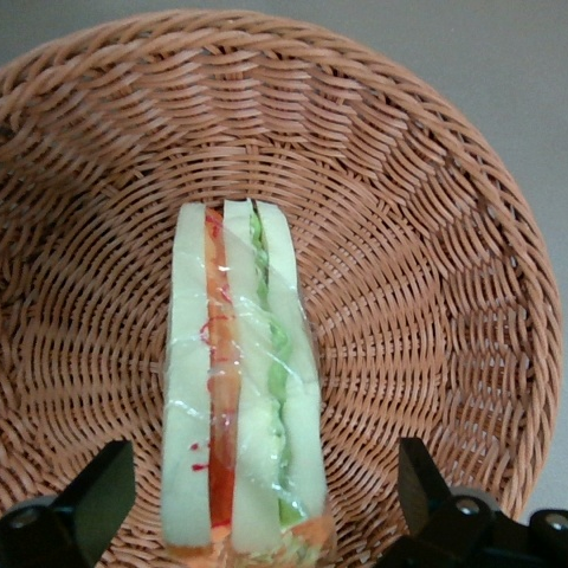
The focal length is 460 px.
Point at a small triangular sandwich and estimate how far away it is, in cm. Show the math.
Location: (246, 389)
Endpoints: (165, 383), (318, 383)
Size in pixels = 318 - 165 = 153 px
True size ≈ 4.9 cm
Distance = focal length × true size / size in pixels = 460 × 4.9 / 153 = 14.7 cm
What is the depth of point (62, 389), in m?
0.22
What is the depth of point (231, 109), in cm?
20.8
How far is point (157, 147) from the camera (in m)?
0.22
